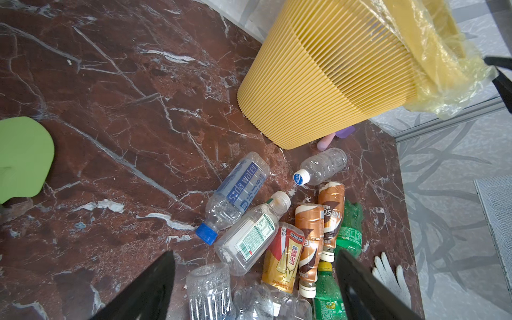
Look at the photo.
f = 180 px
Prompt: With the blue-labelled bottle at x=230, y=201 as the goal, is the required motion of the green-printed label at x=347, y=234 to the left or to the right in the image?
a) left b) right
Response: a

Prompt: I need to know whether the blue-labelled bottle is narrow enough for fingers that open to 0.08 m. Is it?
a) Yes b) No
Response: a

